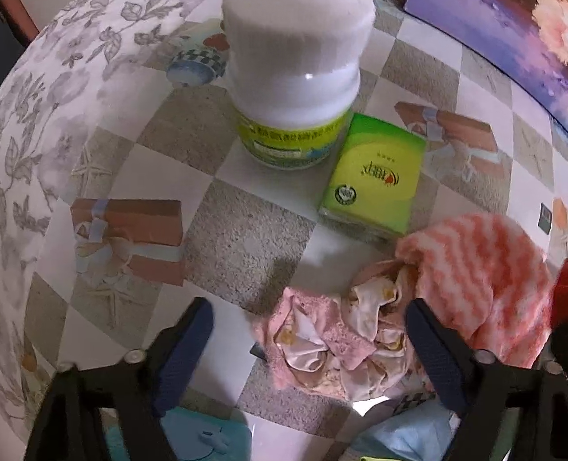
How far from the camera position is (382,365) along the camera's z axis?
0.12m

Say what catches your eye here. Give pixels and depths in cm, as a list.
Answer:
- green tissue pack [373,180]: 13.6 cm
- white pill bottle [292,70]: 7.6 cm
- crumpled pink cloth [334,340]: 12.4 cm
- checkered tablecloth [237,243]: 15.5 cm
- striped cloth [477,273]: 12.5 cm

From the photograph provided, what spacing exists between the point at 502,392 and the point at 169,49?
0.29m

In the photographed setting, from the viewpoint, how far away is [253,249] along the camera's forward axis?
0.506ft

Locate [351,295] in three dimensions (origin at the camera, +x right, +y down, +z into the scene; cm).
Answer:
(3.3, 3.2, 12.8)

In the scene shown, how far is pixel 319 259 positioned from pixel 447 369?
9.6 cm

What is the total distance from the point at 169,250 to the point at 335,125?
115 millimetres

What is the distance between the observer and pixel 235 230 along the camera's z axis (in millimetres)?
156

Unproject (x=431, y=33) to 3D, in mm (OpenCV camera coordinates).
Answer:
(141, -197, 188)

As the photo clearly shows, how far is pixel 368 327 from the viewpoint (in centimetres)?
11.9

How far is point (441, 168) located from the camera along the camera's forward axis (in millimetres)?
164

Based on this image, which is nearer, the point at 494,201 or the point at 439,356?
the point at 439,356

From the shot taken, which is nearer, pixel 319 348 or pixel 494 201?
pixel 319 348

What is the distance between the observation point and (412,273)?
0.429 feet

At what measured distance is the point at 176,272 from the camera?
151mm

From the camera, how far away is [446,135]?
0.17 m

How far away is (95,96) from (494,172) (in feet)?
1.11
